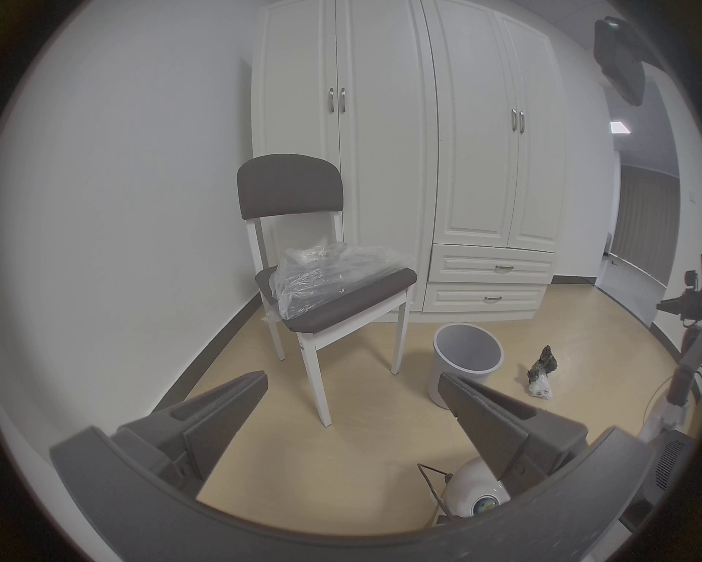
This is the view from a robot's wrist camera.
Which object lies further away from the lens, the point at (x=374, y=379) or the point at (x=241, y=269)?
the point at (x=241, y=269)
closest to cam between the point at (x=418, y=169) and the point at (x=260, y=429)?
the point at (x=260, y=429)
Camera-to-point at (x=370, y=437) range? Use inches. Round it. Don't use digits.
nineteen inches
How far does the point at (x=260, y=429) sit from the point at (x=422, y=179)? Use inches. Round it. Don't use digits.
forty-three inches
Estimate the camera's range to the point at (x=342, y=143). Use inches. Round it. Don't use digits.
twenty-six inches
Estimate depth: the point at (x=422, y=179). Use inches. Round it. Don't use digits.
twenty-seven inches
